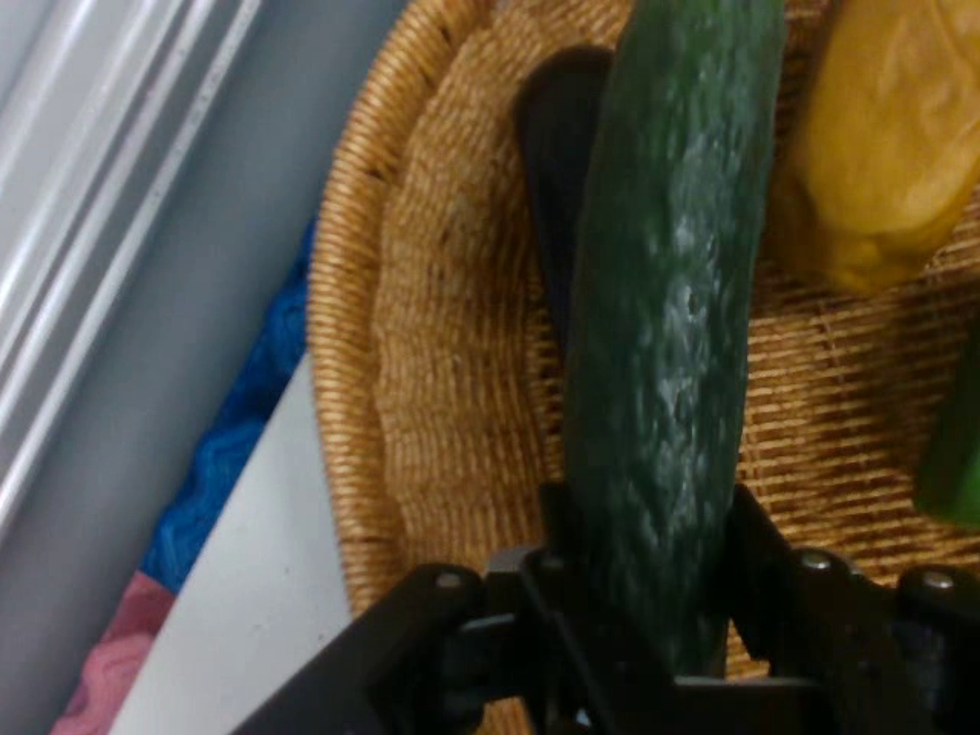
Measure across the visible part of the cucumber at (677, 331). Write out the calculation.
Real size ≈ 3.0 cm
Opposite edges: (572, 321), (745, 338)
Apparent size = √((745 − 572)² + (338 − 321)²) = 174 px
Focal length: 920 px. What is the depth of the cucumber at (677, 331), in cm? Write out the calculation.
Distance = focal length × real size ÷ apparent size = 920 × 3.0 ÷ 174 = 15.9 cm
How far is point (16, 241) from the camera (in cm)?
43.0
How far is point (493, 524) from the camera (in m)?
0.274
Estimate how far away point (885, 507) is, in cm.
26.9
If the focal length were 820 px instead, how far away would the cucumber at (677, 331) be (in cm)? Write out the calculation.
Distance = focal length × real size ÷ apparent size = 820 × 3.0 ÷ 174 = 14.1 cm
